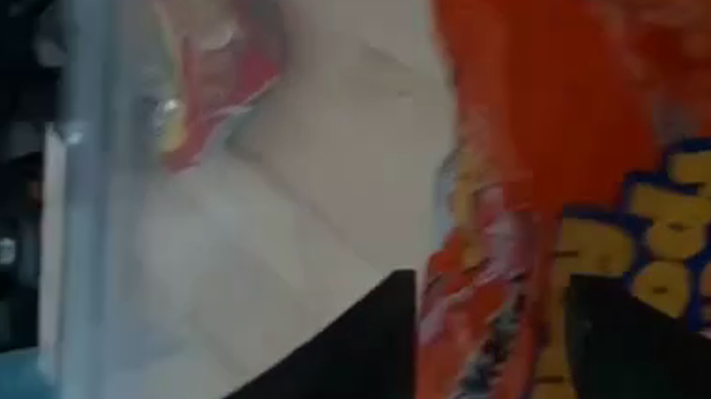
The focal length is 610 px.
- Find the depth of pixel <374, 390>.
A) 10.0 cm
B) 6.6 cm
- B)
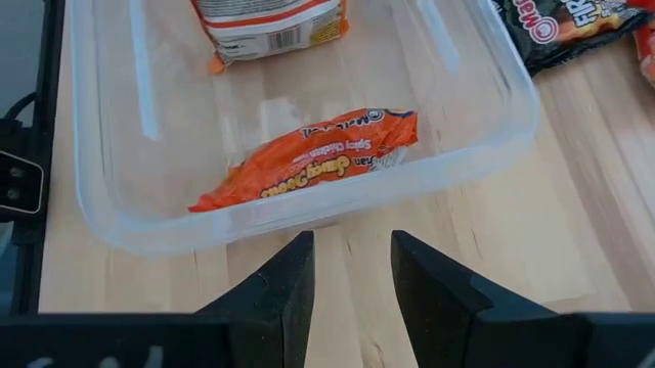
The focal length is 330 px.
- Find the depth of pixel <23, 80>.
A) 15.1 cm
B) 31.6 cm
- B)
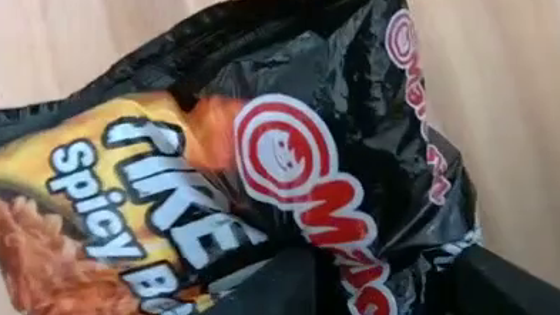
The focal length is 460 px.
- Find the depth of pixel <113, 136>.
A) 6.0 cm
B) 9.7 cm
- B)
